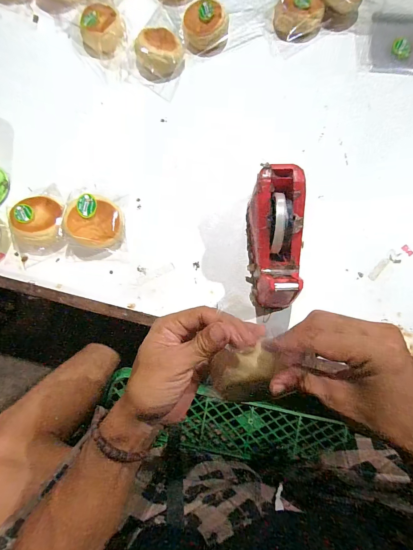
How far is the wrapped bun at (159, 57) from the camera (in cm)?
56.4
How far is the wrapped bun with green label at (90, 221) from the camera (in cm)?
49.9
